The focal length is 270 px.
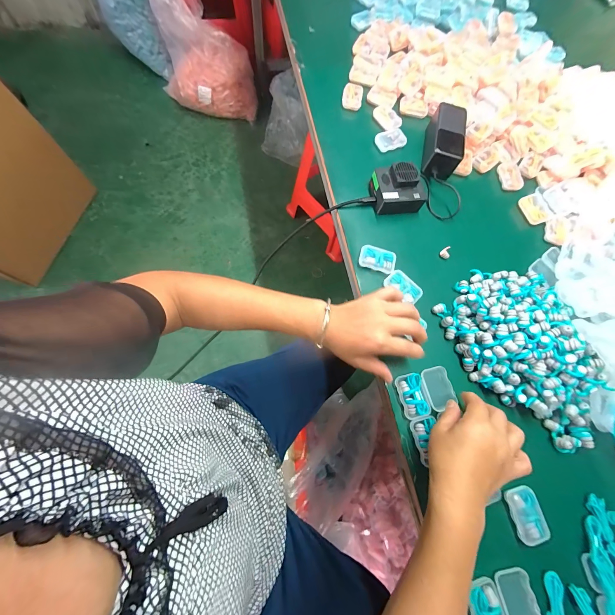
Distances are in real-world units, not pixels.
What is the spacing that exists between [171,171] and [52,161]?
1.435ft

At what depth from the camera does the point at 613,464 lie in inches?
14.40

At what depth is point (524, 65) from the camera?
0.567 m

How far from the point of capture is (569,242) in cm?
45.3

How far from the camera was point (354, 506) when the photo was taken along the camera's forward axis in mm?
866

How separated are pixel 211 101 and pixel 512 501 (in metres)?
1.779

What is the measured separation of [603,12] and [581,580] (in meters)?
1.425

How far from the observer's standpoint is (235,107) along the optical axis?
1.386m

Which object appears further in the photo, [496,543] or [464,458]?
[496,543]

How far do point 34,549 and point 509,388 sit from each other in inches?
18.51

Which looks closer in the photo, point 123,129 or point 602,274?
point 602,274

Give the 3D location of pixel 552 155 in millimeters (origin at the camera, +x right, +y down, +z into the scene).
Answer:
(473, -293, 517)

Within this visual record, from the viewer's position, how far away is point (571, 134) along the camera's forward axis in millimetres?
521

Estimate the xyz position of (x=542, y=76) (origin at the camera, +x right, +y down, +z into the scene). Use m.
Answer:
(0.497, -0.487, 0.567)

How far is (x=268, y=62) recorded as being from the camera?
141.3cm

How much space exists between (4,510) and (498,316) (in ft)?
1.593

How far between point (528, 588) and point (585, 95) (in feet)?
2.768

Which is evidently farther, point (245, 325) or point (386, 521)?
point (386, 521)

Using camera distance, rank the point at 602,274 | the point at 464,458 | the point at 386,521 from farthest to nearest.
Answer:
the point at 386,521, the point at 602,274, the point at 464,458

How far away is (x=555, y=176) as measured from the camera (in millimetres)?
507

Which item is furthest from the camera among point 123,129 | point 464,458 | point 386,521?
point 123,129

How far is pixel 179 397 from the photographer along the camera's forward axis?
1.008 ft

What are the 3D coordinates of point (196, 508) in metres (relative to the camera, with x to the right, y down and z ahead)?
(-0.094, 0.170, 0.227)
